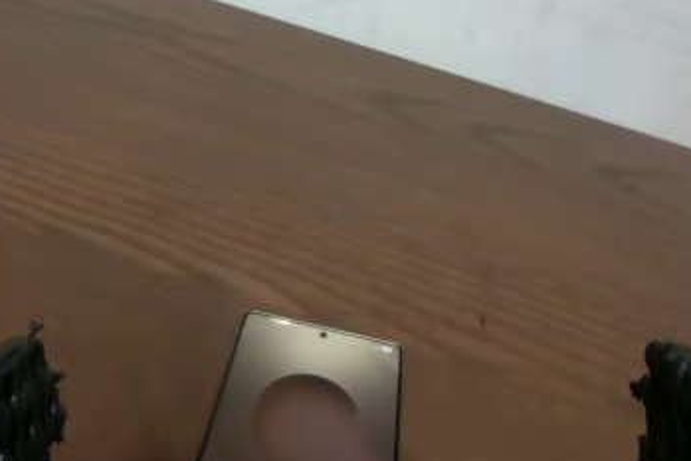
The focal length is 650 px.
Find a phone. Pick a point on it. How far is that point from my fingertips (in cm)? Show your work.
Where the fingertips would meet: at (358, 377), depth ≈ 9.5 cm
Phone: at (301, 444), depth ≈ 26.4 cm
Ahead = object depth − fingertip depth = 26.4 − 9.5 = 16.9 cm
Right of the fingertips ≈ -2.5 cm
Down from the fingertips ≈ 8.8 cm
Distance = √(ahead² + right² + down²) = √(16.9² + (-2.5)² + 8.8²) = 19.2 cm
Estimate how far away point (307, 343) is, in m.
0.296
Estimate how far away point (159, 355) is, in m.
0.281
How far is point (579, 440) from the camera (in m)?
0.301
